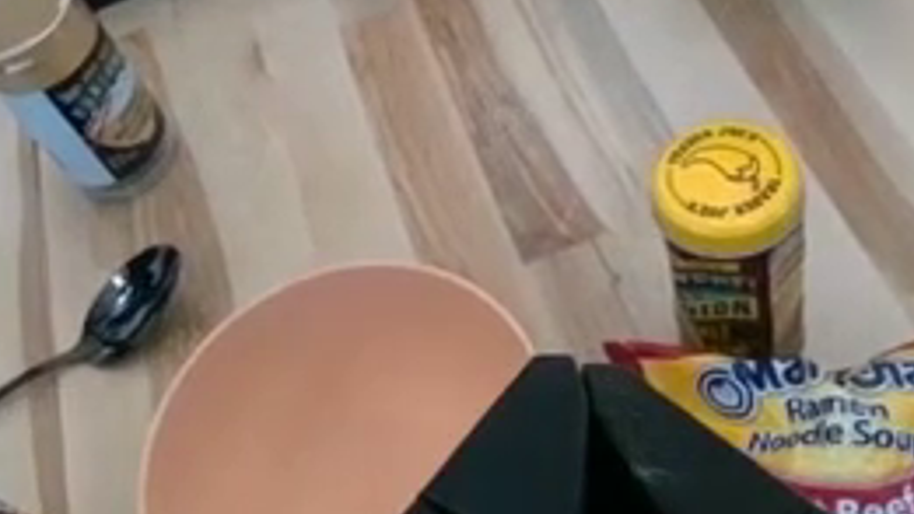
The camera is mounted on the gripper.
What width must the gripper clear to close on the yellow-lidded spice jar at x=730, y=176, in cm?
I'd say 4.4 cm.
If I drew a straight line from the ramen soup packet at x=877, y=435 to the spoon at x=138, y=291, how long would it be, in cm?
I'd say 32.5 cm.
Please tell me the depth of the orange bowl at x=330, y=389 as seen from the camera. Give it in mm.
The orange bowl at x=330, y=389 sits about 455 mm away.
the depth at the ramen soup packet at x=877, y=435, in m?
Looks like 0.361 m.
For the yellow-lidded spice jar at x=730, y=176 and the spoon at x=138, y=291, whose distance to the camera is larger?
It's the spoon.
